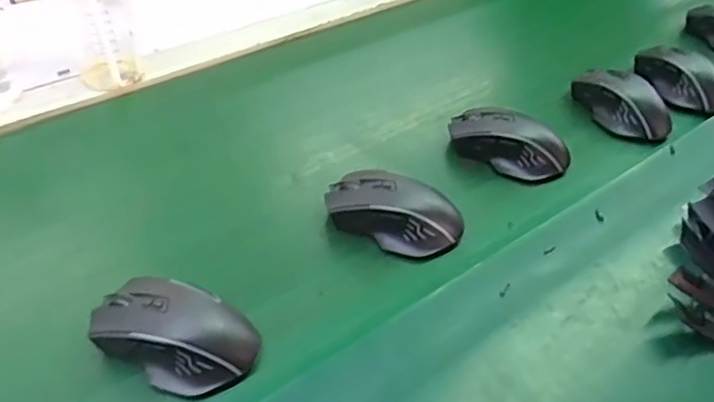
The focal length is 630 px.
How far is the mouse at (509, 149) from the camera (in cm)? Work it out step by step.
Endpoints: (453, 116), (566, 171)
True size ≈ 12.2 cm
Size in the image = √((566 − 453)² + (171 − 116)²) = 126 px
Distance = focal length × true size / size in the image = 630 × 12.2 / 126 = 61.0 cm
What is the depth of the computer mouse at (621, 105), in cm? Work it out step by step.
Endpoints: (589, 70), (660, 141)
True size ≈ 10.8 cm
Size in the image = √((660 − 589)² + (141 − 70)²) = 100 px
Distance = focal length × true size / size in the image = 630 × 10.8 / 100 = 68.0 cm
